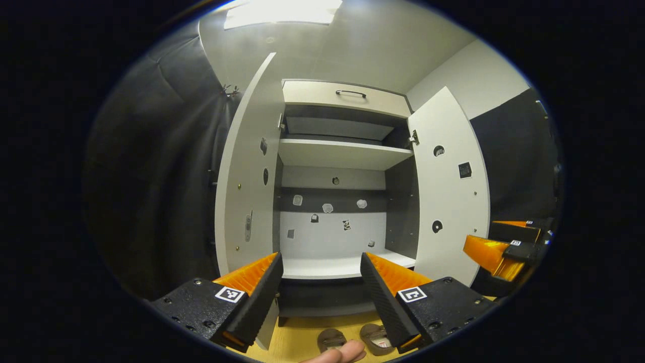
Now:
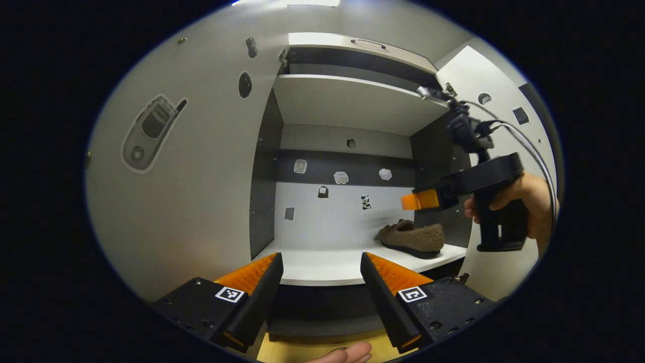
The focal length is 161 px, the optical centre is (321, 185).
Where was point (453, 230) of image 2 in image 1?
[408, 246]
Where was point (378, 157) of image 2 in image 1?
[357, 190]
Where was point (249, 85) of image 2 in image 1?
[266, 173]
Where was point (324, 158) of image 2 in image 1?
[315, 193]
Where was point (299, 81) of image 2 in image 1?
[294, 144]
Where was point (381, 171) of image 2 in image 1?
[358, 202]
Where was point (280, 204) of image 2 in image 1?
[284, 227]
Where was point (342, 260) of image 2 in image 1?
[329, 265]
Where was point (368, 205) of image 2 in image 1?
[348, 227]
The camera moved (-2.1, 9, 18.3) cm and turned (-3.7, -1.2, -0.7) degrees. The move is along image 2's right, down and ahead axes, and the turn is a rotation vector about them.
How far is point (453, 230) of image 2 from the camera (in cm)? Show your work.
Match in image 1: (408, 246)
Lens distortion: too large to triangulate
Depth: about 30.0 cm
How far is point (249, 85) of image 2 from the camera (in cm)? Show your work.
Match in image 1: (266, 173)
Lens distortion: too large to triangulate
Depth: about 15.0 cm
